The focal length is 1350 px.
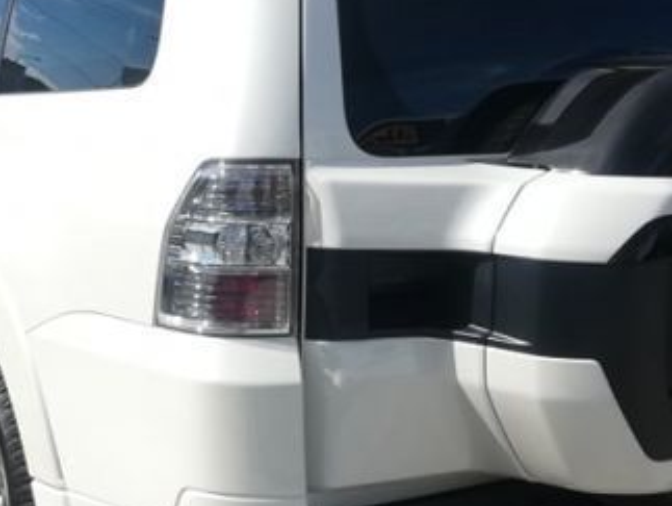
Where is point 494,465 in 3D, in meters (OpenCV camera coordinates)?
(0.31, 0.42, 2.70)

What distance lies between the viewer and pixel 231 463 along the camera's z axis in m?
2.46

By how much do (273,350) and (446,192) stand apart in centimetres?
45

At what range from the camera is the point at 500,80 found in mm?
2781

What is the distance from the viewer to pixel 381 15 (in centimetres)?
267

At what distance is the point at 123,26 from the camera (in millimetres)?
2827

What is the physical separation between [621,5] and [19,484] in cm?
169

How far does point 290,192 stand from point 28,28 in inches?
40.2

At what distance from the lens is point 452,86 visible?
272cm

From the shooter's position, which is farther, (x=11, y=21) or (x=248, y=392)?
(x=11, y=21)

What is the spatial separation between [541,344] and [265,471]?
0.56 metres

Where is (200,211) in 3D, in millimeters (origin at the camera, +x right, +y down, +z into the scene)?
(-252, -78, 2511)

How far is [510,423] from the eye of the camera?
2592 mm

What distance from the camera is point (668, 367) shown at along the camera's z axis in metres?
2.59

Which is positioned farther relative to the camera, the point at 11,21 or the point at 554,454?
the point at 11,21

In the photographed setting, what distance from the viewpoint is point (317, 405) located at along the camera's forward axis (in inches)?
98.6

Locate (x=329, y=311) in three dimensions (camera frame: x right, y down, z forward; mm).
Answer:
(-13, 108, 2514)

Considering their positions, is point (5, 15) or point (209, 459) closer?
point (209, 459)

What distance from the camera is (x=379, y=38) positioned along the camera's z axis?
2.66 metres

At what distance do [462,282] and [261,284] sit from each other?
397 mm

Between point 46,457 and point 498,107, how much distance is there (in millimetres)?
1181
